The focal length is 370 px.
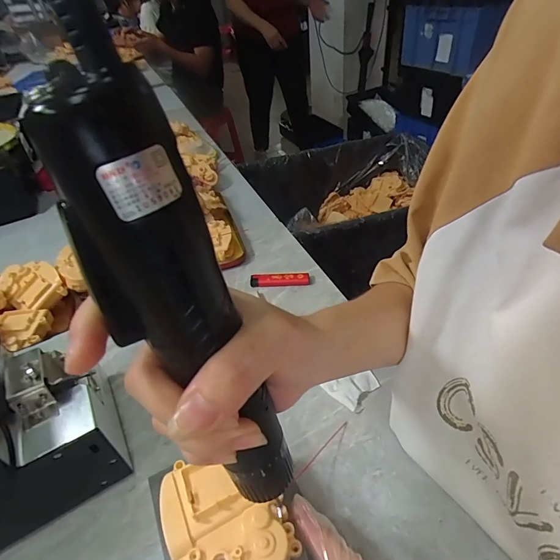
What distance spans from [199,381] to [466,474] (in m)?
0.24

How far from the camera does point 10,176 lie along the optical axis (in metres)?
0.70

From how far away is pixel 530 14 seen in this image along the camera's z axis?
0.17 meters

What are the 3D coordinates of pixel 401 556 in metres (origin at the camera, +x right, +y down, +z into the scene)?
(0.086, 0.196, 0.260)

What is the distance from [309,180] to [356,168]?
150 millimetres

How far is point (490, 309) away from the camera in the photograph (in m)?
0.22

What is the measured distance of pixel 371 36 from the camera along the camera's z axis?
244.6cm

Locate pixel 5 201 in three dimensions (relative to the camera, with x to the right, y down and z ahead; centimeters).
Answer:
(-51.2, -14.7, 68.8)

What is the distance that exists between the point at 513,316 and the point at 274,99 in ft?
8.62

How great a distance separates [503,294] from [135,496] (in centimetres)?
31.8

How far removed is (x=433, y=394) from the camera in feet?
0.93

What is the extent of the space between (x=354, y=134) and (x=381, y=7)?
32.02 inches

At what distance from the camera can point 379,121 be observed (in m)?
2.04

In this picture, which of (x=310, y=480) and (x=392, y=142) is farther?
(x=392, y=142)

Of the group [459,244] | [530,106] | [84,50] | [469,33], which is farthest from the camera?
[469,33]

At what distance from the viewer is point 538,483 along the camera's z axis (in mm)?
195

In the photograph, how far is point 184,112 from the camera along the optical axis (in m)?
1.18

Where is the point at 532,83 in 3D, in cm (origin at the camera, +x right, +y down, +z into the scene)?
(11.9, -9.3, 17.4)

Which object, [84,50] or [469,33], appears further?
[469,33]

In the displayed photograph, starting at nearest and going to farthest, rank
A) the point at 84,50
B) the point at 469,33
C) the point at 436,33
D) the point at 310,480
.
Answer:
1. the point at 84,50
2. the point at 310,480
3. the point at 469,33
4. the point at 436,33

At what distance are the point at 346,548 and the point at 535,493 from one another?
4.55 inches

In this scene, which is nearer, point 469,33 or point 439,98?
point 469,33

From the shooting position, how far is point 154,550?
0.28 meters
